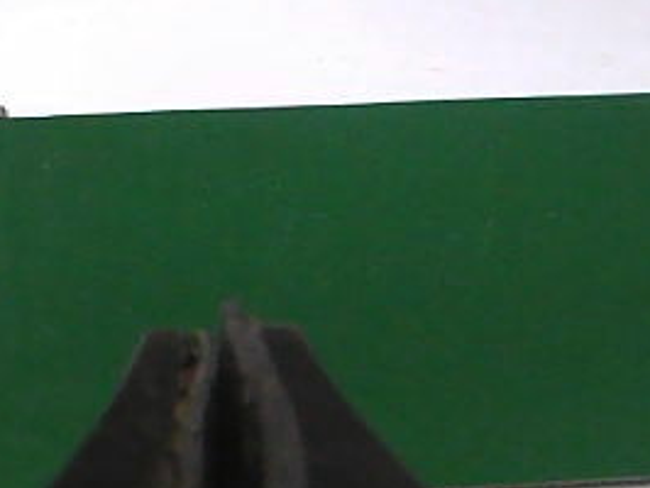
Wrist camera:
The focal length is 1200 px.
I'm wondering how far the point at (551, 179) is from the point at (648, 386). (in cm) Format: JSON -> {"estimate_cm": 8.1}
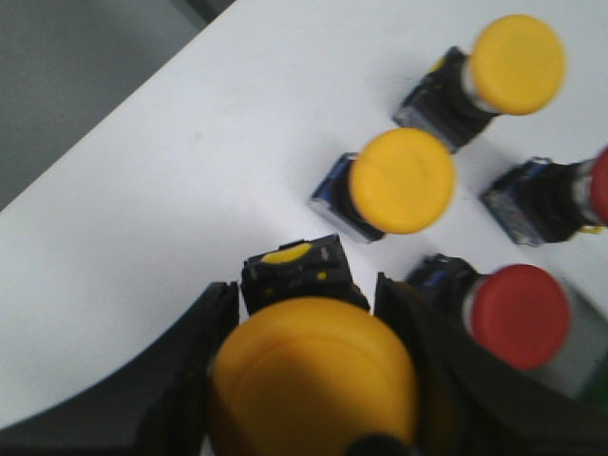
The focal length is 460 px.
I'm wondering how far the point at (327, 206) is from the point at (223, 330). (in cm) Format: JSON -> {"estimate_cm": 10.9}
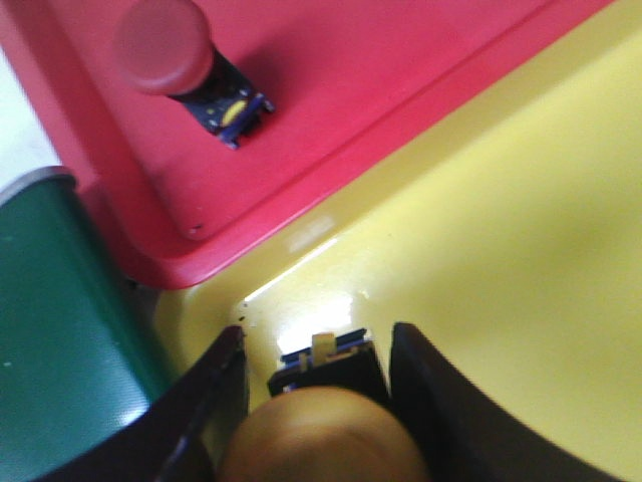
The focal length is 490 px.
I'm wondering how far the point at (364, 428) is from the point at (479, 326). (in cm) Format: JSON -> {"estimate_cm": 15.4}
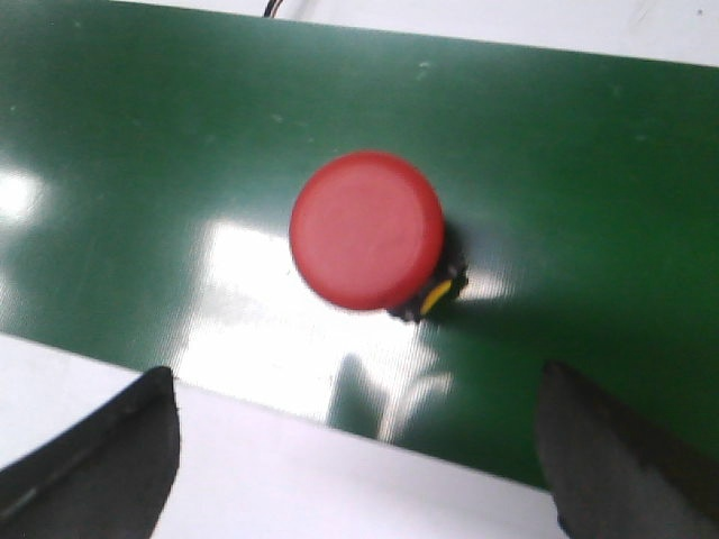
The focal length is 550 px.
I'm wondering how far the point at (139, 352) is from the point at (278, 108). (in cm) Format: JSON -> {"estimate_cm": 11.1}
